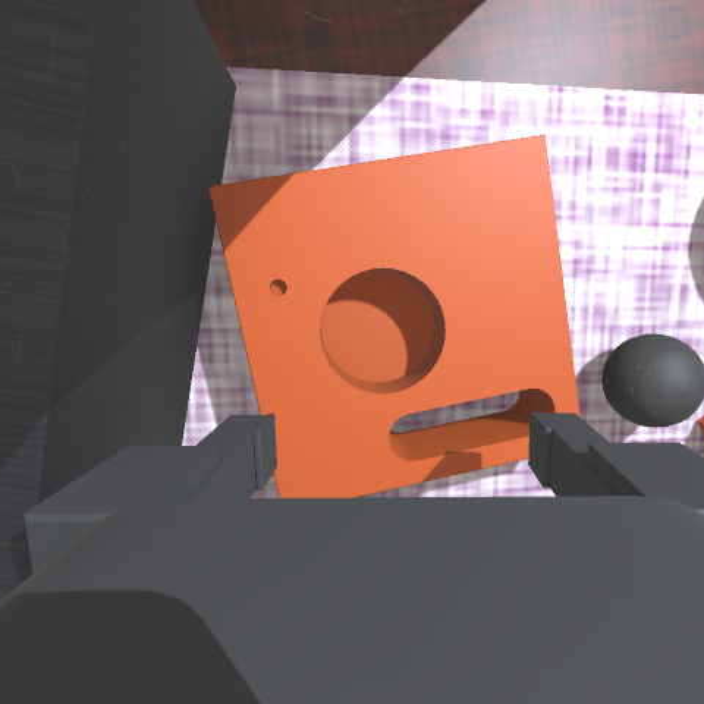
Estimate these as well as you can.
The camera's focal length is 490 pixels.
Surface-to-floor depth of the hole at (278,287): 0.4 cm
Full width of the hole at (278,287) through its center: 0.6 cm
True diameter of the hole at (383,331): 4.8 cm
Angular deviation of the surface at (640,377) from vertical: 40 degrees
